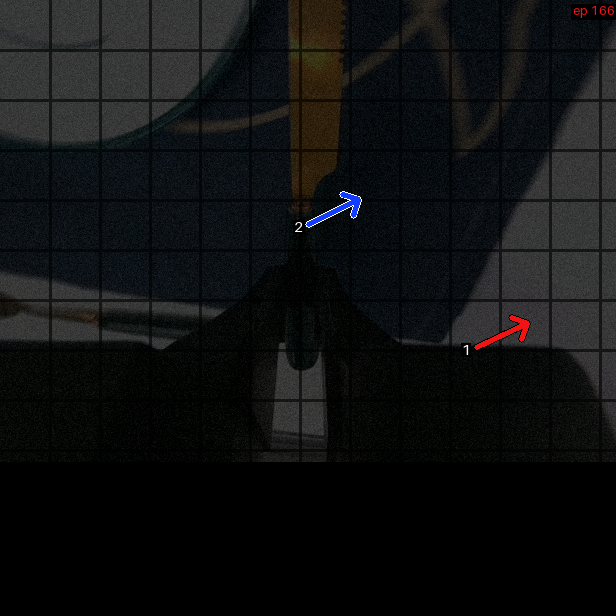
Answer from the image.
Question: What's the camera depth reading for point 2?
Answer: 18.5 centimetres.

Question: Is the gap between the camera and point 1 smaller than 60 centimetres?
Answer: Yep.

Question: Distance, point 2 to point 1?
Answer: 14.3 centimetres.

